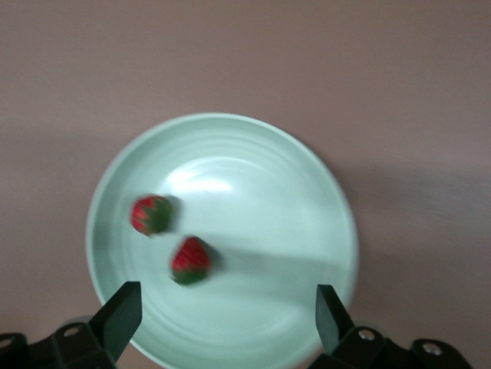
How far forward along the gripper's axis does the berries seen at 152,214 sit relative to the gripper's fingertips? About 0.054 m.
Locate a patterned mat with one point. I don't see the patterned mat anywhere in the frame.
